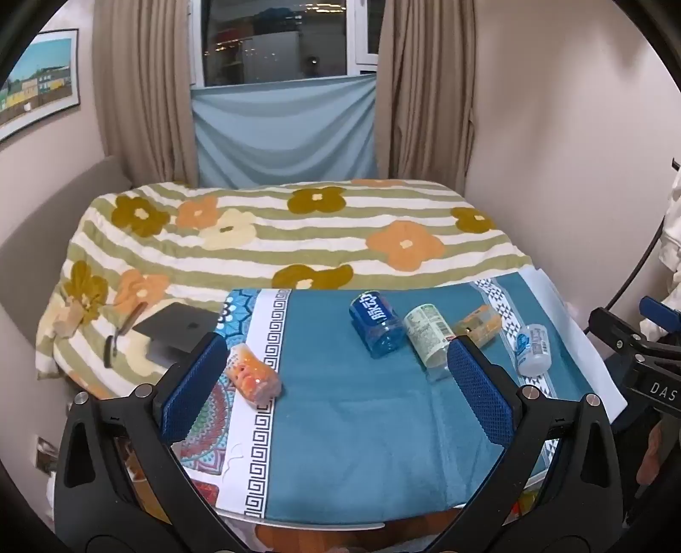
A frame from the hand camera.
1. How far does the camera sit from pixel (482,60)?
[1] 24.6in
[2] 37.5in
[2] 37.5in
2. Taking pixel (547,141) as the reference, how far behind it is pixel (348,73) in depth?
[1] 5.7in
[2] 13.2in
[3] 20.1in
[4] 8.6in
[3] 20.1in
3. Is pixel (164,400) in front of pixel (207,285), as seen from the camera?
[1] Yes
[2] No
[1] Yes
